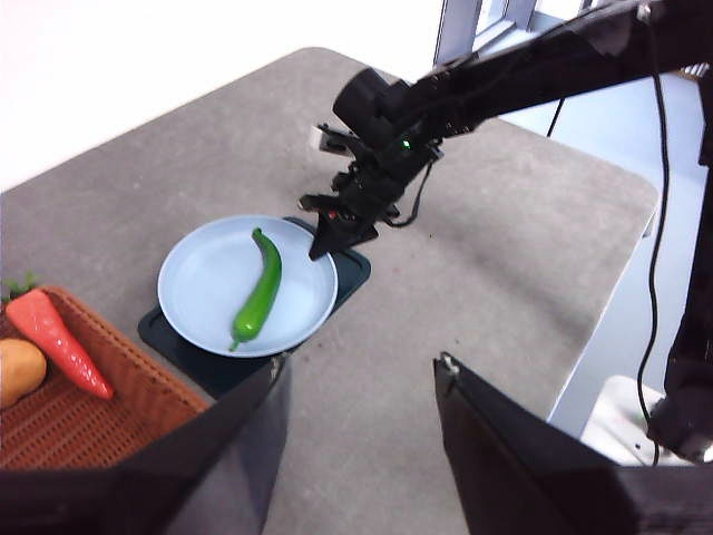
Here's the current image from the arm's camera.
Input: What's the distance to pixel (181, 164) from the camera position? (Unit: m) Digits only.
Output: 0.807
Input: What's the distance to the plate @ (201, 280) from the camera position? (Unit: m) Digits only.
Output: 0.644
Input: What's the distance to pixel (504, 163) from the camera position? (Unit: m) Digits only.
Output: 0.879
Input: What's the distance to pixel (334, 163) from the camera position? (Unit: m) Digits only.
Output: 0.842
